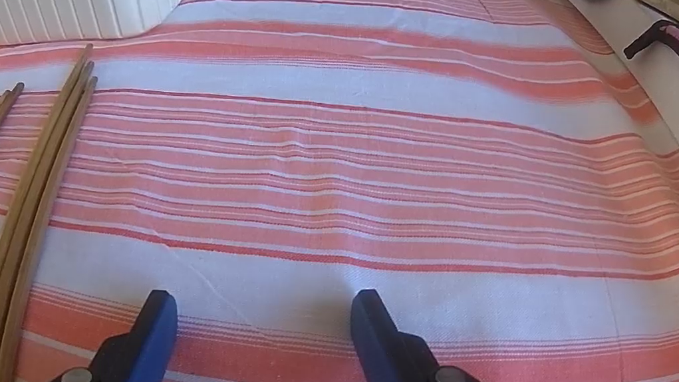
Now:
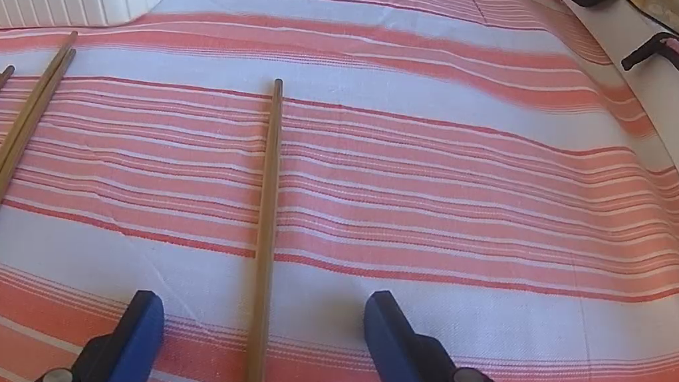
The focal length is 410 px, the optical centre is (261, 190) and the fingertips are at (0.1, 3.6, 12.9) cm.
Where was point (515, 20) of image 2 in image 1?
[519, 16]
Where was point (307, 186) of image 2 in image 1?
[344, 187]
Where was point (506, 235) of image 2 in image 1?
[534, 224]
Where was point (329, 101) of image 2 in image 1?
[354, 104]
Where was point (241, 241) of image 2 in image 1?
[288, 245]
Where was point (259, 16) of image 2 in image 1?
[274, 22]
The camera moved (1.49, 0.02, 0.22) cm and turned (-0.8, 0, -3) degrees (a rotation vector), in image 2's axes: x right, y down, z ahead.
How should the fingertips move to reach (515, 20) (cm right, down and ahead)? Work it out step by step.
Same point in image 1: (519, 16)
Lens distortion: too large to triangulate
Depth: about 23.4 cm
Right of the camera: about 18.2 cm
Down from the camera: about -12.1 cm
Offset = (right, down, depth) - fingertips = (18.2, -12.1, 23.4) - (0.1, 3.6, 12.9) = (18.1, -15.7, 10.5) cm
Would closing now pinch that exact spot? no
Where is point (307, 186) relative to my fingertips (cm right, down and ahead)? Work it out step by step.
Same point in image 1: (344, 187)
Lens distortion: small
With the camera's turn undone = (344, 187) rotated by (0.8, 0, 3) degrees = (344, 186)
Shift in x = 344 - 307 = 37 px
Pixels from centre = 344 - 261 = 83 px
Depth = (focal length * move right - pixels from centre * move ahead) / shift = (410 * 1.49 - 83 * 0.22) / 37 = (610.9 - 18.26) / 37 = 592.64 / 37 = 16.0 cm
Right of the camera = (x - centre x) * depth / focal length = (307 - 261) * 16.0 / 410 = 1.8 cm
Down from the camera = (y - centre y) * depth / focal length = (186 - 190) * 16.0 / 410 = -0.2 cm
Offset = (right, down, depth) - fingertips = (1.8, -0.2, 16.0) - (0.1, 3.6, 12.9) = (1.7, -3.8, 3.1) cm
Would closing now pinch that exact spot? no
